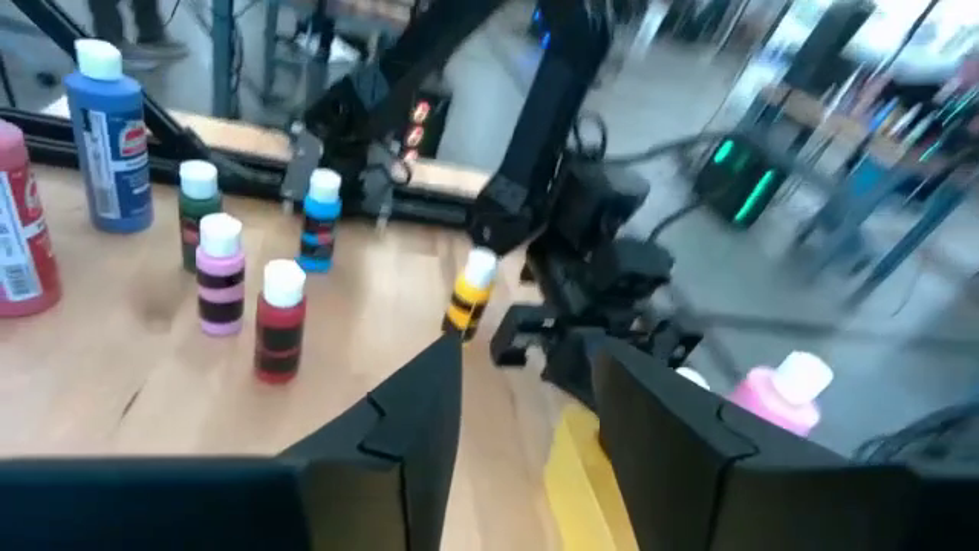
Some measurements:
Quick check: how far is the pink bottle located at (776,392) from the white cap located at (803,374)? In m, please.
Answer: 0.020 meters
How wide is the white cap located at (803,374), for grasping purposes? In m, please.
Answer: 0.035 meters
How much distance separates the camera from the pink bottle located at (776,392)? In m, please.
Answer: 0.315 meters
